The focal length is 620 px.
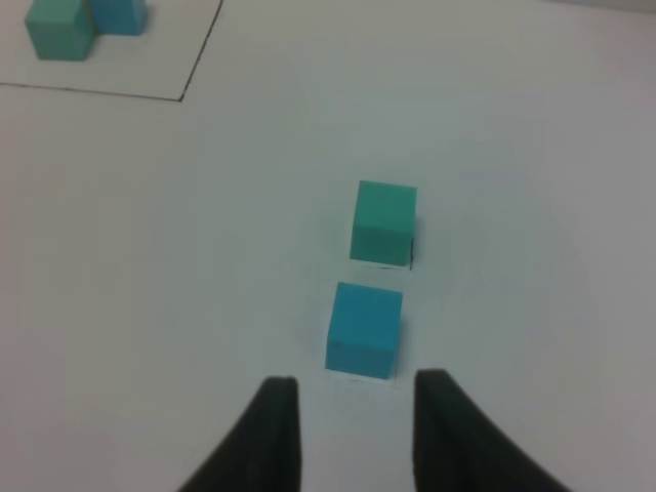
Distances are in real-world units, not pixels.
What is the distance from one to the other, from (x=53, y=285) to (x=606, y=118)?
18.52 inches

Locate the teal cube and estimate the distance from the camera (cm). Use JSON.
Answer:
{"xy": [383, 221], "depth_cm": 41.4}

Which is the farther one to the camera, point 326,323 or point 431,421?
point 326,323

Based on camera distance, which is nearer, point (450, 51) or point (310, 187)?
point (310, 187)

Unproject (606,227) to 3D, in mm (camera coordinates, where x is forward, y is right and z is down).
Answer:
(476, 209, -15)

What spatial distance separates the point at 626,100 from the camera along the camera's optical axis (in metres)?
0.57

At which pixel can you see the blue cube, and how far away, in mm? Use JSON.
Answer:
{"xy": [363, 330], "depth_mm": 363}

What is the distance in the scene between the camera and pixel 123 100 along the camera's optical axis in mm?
540

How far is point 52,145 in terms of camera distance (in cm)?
50.2

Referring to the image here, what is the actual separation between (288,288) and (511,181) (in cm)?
20.6

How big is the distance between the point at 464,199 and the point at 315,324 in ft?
0.54

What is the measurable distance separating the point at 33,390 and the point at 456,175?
1.107 ft

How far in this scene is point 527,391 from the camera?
1.277 ft

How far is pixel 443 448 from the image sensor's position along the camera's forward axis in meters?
0.09

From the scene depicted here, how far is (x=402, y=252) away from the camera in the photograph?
429mm

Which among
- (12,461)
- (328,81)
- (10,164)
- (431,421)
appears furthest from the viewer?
(328,81)

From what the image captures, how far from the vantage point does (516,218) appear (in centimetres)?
47.7

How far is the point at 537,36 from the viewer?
0.63 m

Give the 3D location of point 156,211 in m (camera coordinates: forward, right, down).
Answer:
(0.464, -0.129, -0.026)
